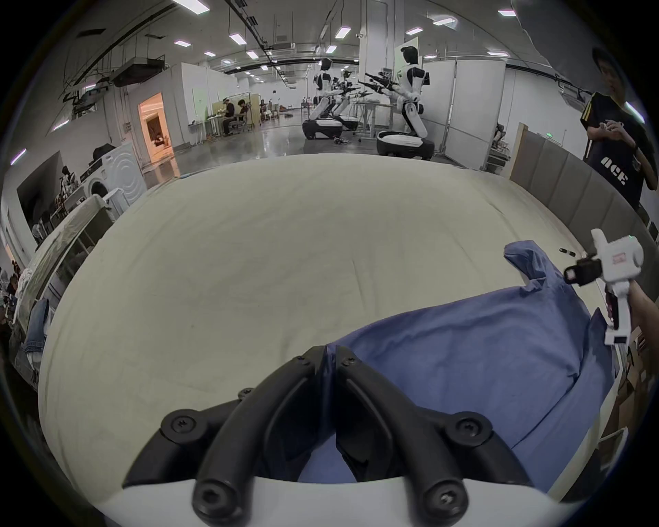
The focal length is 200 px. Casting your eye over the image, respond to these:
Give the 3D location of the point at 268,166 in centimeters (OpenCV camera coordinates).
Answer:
(-21.3, -34.3, 60.4)

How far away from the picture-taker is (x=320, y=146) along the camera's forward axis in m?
2.728

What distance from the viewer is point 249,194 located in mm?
444

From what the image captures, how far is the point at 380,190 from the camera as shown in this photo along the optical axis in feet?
1.481

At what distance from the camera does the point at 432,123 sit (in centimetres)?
257.4

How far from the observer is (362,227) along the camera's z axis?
333 millimetres

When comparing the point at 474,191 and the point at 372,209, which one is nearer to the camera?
the point at 372,209

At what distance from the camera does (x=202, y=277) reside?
25.2 centimetres

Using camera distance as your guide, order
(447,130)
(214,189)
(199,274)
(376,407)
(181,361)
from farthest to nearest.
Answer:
(447,130) → (214,189) → (199,274) → (181,361) → (376,407)

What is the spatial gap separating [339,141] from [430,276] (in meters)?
3.230

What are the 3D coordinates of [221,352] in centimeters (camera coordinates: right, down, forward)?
(-11.8, 9.6, 17.7)

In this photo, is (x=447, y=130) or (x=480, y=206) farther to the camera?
(x=447, y=130)

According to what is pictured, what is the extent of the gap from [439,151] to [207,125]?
22.798 feet

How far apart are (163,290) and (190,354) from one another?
0.134 metres

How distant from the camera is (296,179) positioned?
495 mm

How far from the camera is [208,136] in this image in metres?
4.800

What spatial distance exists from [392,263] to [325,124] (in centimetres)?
353.6

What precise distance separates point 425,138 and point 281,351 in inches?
107.60

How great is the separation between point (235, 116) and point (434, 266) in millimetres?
7038

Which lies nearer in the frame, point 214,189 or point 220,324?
point 220,324

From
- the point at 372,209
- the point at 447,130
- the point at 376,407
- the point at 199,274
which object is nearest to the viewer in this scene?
the point at 376,407

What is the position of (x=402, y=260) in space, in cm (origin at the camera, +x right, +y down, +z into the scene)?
(10.8, -0.6, 27.7)

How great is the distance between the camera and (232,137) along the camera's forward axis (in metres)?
4.374
